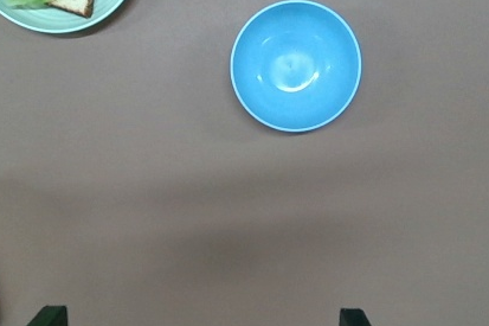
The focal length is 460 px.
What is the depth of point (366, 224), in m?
0.55
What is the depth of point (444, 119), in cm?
52.6
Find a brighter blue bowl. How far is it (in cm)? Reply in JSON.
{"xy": [295, 56], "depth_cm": 50.8}
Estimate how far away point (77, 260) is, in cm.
56.2
